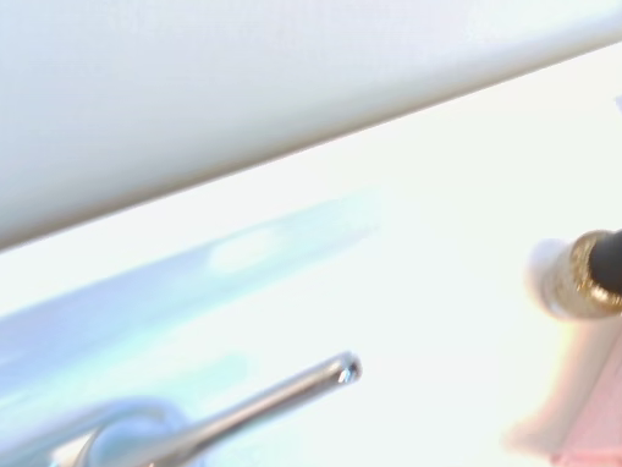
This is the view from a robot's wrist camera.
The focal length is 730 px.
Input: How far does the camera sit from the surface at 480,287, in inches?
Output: 11.7 inches
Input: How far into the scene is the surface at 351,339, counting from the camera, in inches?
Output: 11.0 inches
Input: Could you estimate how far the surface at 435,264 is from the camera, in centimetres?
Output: 29.6 centimetres
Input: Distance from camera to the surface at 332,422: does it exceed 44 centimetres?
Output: nope
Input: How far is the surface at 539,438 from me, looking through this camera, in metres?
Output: 0.280 metres
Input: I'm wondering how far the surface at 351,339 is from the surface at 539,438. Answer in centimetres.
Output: 8.2 centimetres
